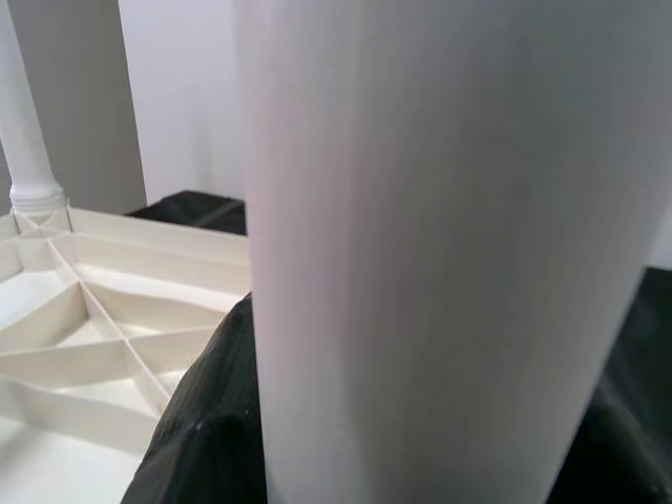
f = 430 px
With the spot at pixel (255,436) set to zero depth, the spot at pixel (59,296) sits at 233 millimetres.
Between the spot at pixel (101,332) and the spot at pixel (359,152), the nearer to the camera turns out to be the spot at pixel (359,152).
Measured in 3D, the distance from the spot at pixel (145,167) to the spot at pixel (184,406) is 757 millimetres.
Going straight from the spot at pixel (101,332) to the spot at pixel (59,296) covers 41 millimetres.
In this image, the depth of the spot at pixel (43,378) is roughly 246 millimetres.
